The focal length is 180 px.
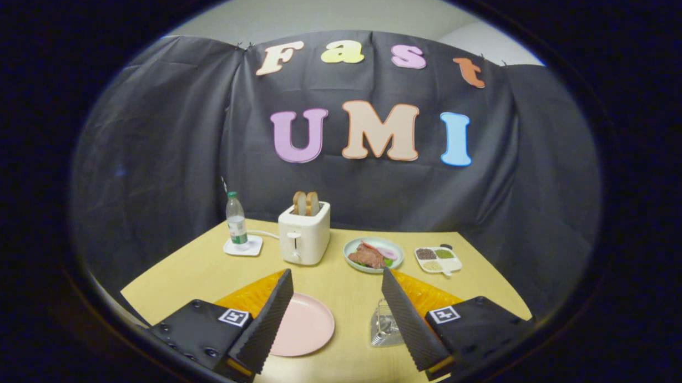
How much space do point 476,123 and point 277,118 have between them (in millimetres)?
1001

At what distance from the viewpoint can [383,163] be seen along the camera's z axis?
783mm

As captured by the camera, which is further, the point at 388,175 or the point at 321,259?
the point at 388,175

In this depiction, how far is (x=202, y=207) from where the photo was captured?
828 mm

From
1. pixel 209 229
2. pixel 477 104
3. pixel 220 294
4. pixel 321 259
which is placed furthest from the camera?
pixel 209 229

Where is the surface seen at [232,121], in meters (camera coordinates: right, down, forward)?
(-0.608, -0.464, 0.826)

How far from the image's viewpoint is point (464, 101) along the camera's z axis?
0.65 metres

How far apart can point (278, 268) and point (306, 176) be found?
0.51 metres

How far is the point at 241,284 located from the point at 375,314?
1.164ft

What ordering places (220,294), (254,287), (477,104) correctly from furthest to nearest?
(477,104) > (220,294) > (254,287)

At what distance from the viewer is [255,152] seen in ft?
2.81

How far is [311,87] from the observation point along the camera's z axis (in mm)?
761

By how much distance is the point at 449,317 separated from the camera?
0.05 meters

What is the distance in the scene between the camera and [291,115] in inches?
31.43

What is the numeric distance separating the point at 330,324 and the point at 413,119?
0.89m

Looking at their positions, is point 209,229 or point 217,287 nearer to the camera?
point 217,287

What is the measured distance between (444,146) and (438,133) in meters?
0.07

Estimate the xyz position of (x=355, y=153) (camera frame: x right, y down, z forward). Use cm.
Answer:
(6.6, -19.6, 79.2)

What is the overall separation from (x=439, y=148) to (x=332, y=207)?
60.1cm

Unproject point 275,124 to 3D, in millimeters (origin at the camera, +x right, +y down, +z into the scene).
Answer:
(-327, -392, 819)

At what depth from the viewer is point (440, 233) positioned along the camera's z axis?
75.9 cm

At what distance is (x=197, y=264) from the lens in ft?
1.32

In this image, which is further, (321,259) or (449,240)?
(449,240)
